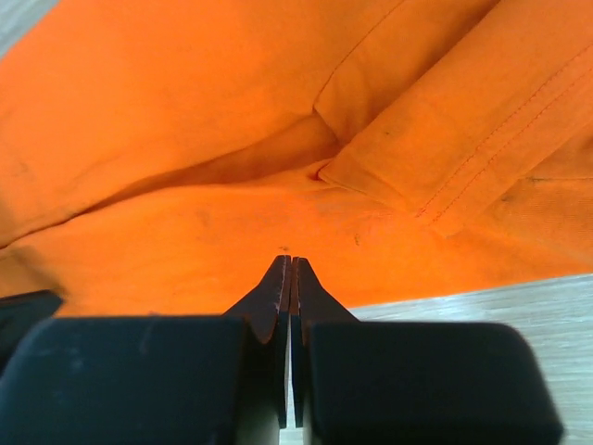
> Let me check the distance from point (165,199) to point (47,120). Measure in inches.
3.8 in
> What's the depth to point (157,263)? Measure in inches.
10.0 in
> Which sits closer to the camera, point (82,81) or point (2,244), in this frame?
point (82,81)
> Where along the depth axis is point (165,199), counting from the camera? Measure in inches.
8.8 in
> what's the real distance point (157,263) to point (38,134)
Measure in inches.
4.6 in
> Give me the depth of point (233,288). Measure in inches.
9.6 in
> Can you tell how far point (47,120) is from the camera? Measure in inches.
9.1 in
